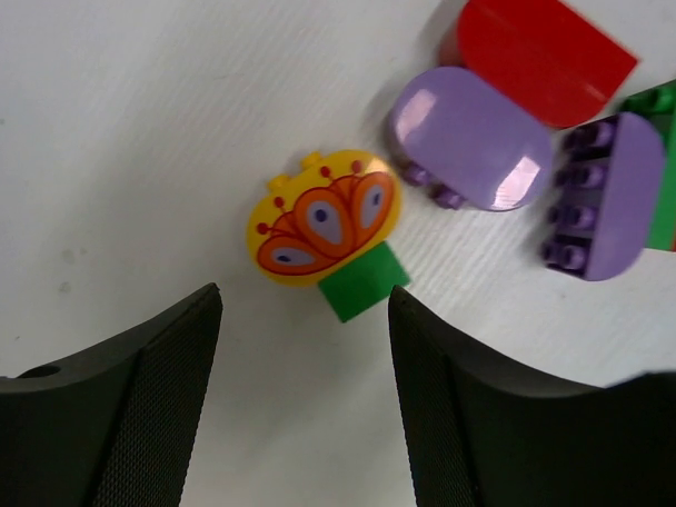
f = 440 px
Depth-wise, along the approach, the yellow lego located at (x=324, y=217) lies in front of the fingers by 31 mm.
The green lego brick located at (x=366, y=281) lies ahead of the gripper tips, along the gripper axis, by 14 mm.
Relative to the end effector, the green lego brick located at (x=366, y=281) falls on the right.
